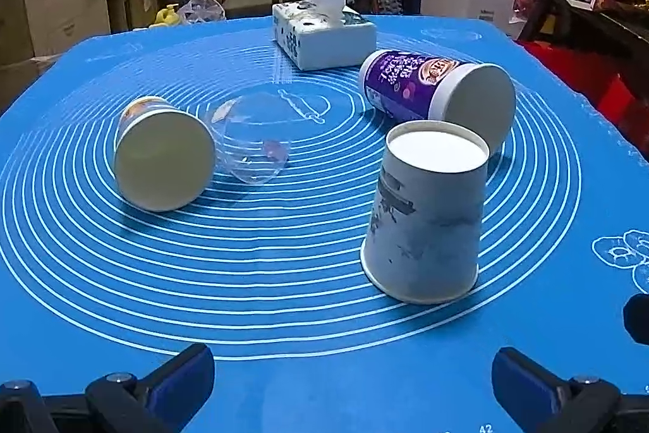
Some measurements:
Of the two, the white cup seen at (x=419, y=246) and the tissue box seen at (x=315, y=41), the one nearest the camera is the white cup.
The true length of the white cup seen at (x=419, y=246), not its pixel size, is 96 mm.
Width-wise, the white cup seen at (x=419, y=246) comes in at 54 mm.
